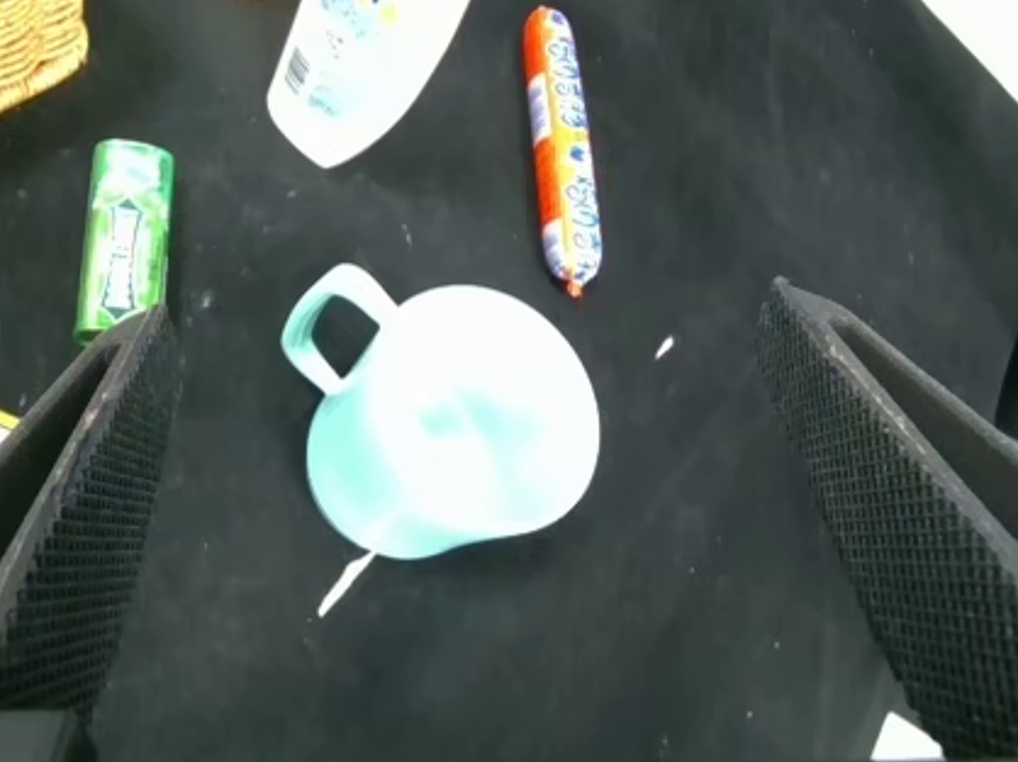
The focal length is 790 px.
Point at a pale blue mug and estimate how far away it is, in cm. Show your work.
Position in the image: (444, 439)
Opposite edges: (423, 294), (472, 542)
Apparent span = sqrt((472 - 423)^2 + (542 - 294)^2) = 253 px
Physical span ≈ 7.6 cm
Distance = focal length * physical span / apparent span = 790 * 7.6 / 253 = 23.7 cm
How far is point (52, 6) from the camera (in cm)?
29.4
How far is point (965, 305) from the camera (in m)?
0.515
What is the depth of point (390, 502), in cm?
24.9
